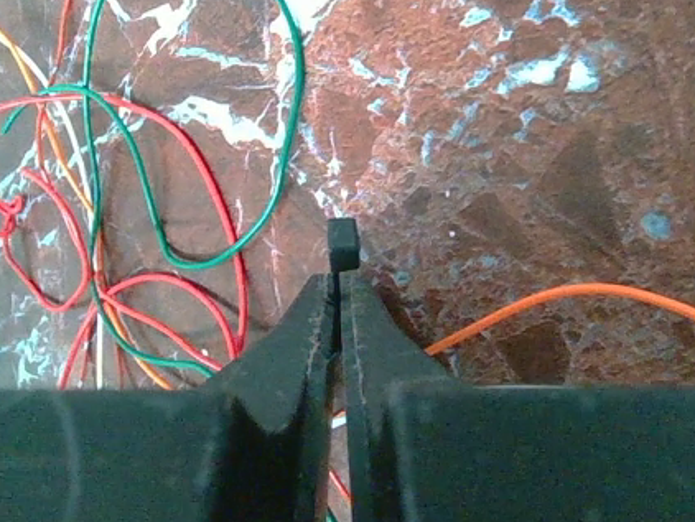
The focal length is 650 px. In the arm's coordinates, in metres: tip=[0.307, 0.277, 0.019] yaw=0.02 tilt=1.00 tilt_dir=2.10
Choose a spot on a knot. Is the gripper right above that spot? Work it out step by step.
Knot: at (5, 209)
Going straight down, the gripper lands at: (340, 284)
Error right in the picture ≈ -0.158 m
Error up in the picture ≈ 0.014 m
Picture right, in the arm's axes = (cos(yaw), sin(yaw)) = (cos(0.02), sin(0.02)) = (1.000, 0.020)
Picture up, in the arm's axes = (-sin(yaw), cos(yaw)) = (-0.020, 1.000)
Move = error right × picture right + error up × picture up = -0.158 × (1.000, 0.020) + 0.014 × (-0.020, 1.000) = (-0.158, 0.011) m
New position = tip + move = (0.307, 0.277) + (-0.158, 0.011) = (0.149, 0.288) m
Length of the move = √((-0.158)² + 0.011²) = 0.158 m
Lined up (within 0.02 m)? 0.158 ≥ 0.02, so no
